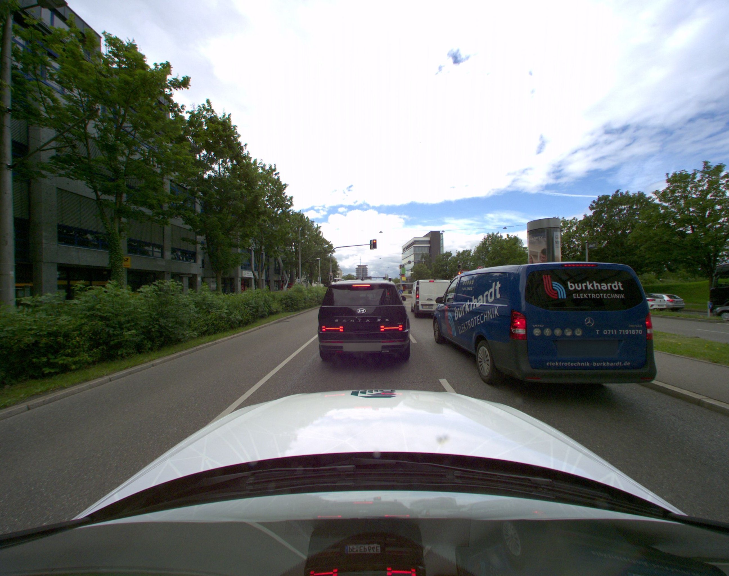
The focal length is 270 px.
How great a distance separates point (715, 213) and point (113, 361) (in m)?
34.8

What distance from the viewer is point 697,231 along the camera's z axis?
23.4 m

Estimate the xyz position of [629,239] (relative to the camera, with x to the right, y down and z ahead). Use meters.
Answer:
(28.83, -5.12, 30.26)

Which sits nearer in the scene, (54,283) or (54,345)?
(54,345)

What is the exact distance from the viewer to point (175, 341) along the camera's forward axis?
7969mm

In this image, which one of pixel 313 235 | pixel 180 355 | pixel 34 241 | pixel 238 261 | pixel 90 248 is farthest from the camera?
pixel 313 235

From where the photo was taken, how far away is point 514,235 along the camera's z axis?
46036 millimetres

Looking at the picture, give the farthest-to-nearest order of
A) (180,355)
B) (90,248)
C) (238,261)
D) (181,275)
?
(181,275) > (238,261) > (90,248) > (180,355)

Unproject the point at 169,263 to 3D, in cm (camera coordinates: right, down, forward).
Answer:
(-1526, -176, 2077)

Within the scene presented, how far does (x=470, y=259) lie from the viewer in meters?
57.6

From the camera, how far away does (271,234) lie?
86.5ft

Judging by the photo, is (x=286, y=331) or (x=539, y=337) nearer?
(x=539, y=337)

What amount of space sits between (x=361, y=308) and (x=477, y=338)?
6.80 feet

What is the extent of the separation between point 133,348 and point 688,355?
1205 cm

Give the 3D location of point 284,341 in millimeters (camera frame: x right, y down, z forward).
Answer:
(-2566, 1647, 8252)

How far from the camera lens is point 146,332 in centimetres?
686

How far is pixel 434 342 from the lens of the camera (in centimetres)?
750

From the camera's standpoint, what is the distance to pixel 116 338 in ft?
19.2

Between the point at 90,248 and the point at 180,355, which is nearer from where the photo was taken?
the point at 180,355

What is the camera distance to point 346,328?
508cm

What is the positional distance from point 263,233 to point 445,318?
85.8 ft

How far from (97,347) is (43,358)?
3.24 ft

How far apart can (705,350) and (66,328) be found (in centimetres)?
1290
